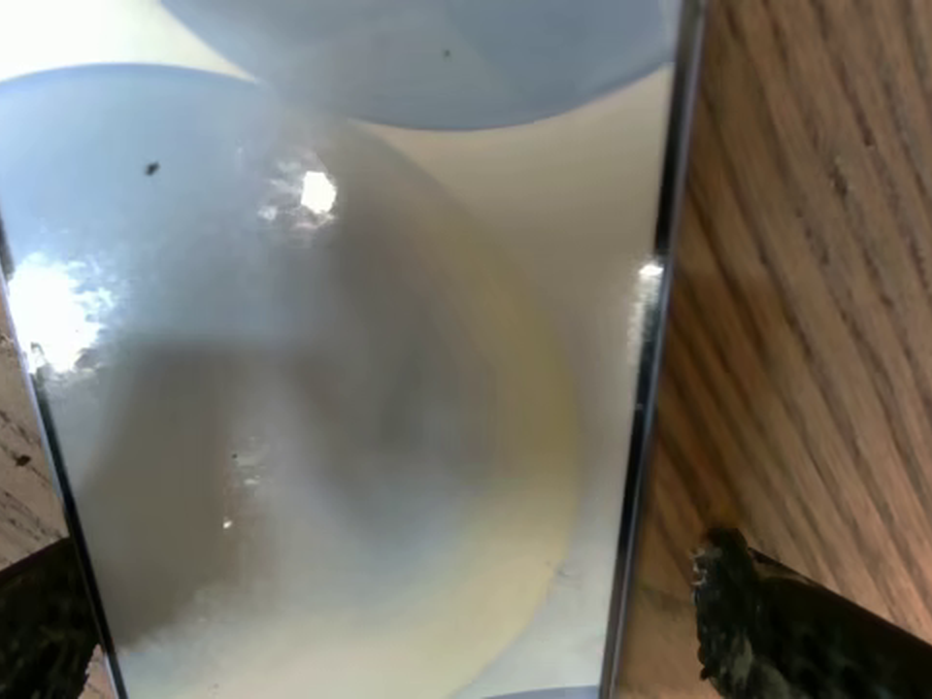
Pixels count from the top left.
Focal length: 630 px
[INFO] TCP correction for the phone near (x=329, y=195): Left: 0.3in, up: 2.2in.
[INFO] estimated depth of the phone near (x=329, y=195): 2.9in.
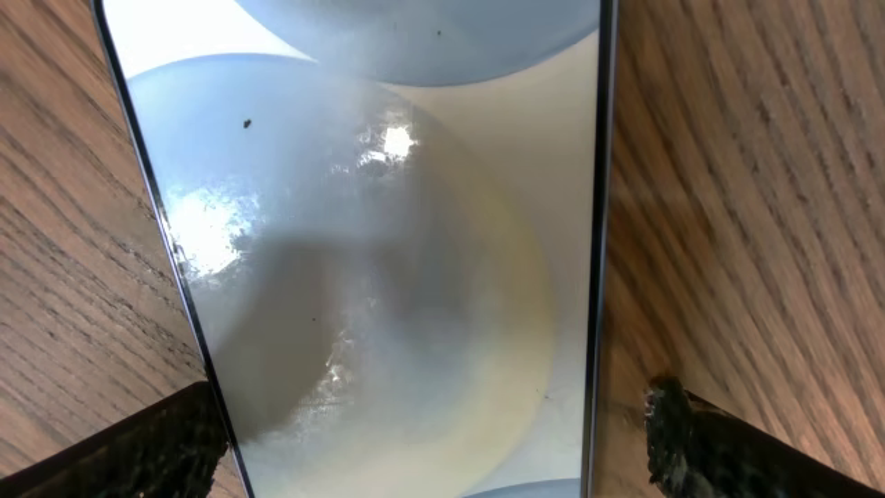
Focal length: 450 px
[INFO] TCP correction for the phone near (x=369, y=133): Left: 0.5in, up: 2.2in.
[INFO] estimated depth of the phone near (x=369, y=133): 3.0in.
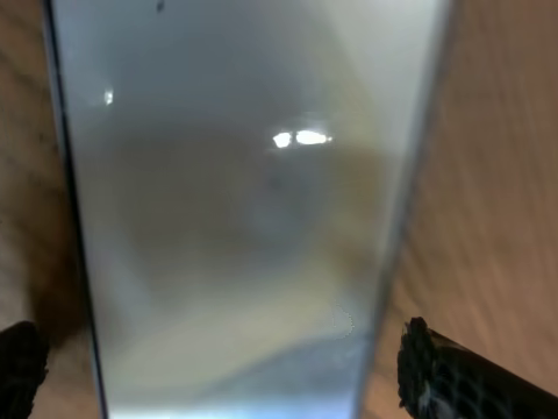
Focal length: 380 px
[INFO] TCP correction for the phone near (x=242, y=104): Right: 0.2in, up: 2.2in.
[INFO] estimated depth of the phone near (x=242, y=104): 3.4in.
